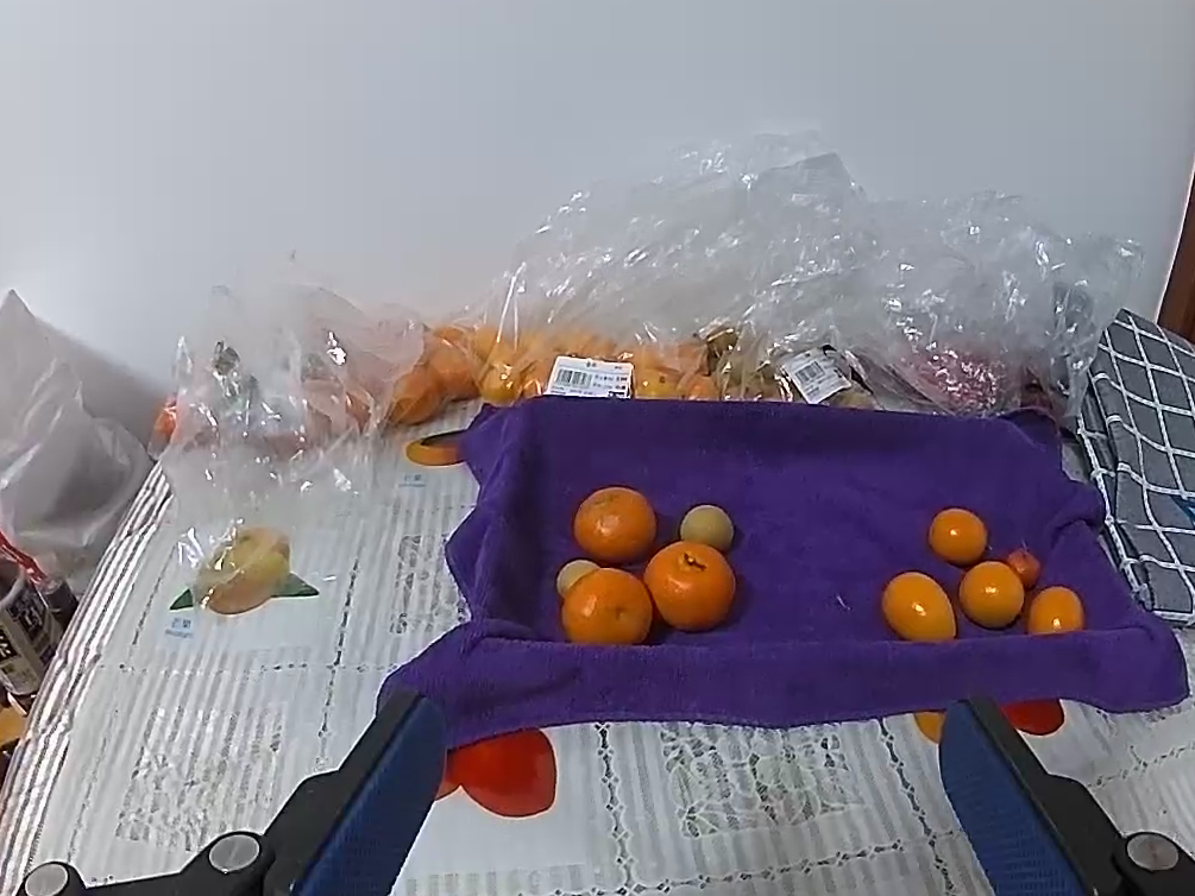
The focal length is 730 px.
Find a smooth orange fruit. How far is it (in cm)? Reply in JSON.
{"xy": [689, 580], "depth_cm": 33.3}
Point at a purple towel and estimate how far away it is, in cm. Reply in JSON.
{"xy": [826, 493], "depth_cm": 44.8}
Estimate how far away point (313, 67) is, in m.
0.421
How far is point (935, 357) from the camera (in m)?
0.527
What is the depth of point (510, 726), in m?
0.298
